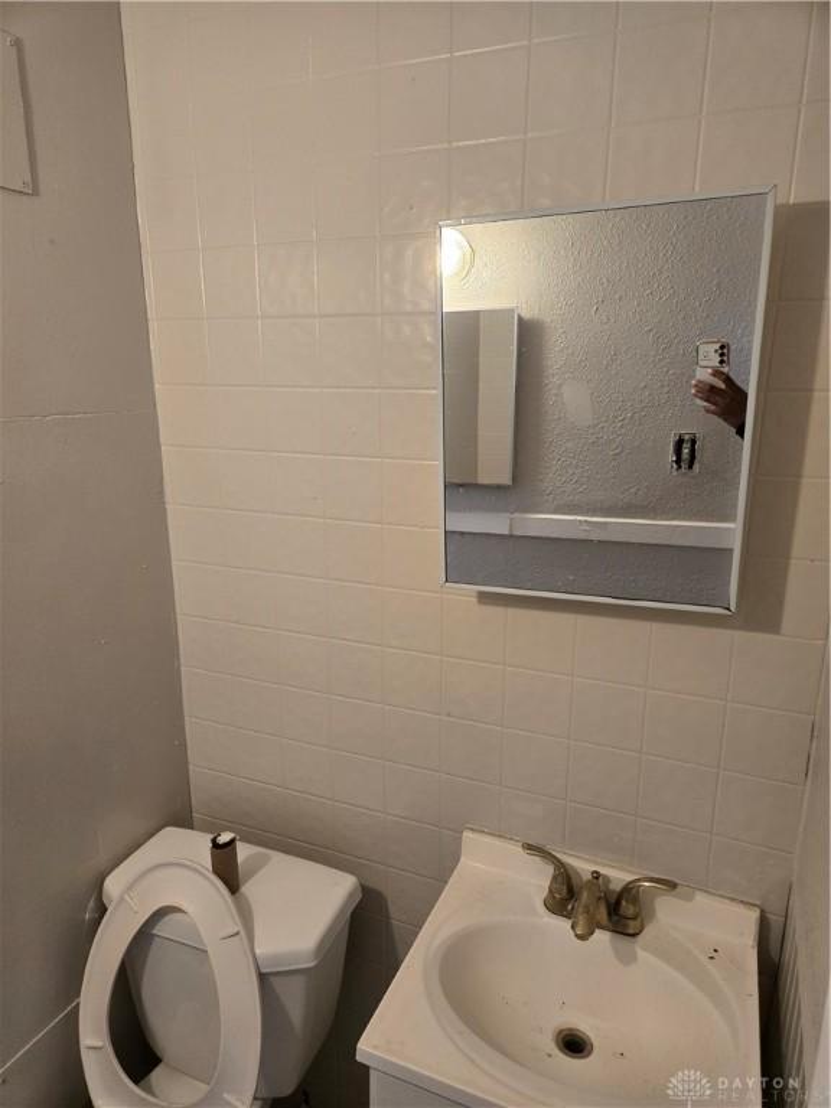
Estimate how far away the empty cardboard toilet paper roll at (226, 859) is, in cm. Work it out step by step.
Endpoints: (228, 832), (232, 894)
True size: about 10.7 cm
Size in pixels = sqrt((232 - 228)^2 + (894 - 832)^2) = 62 px
Focal length: about 700 px
Distance = focal length * true size / size in pixels = 700 * 10.7 / 62 = 120.8 cm
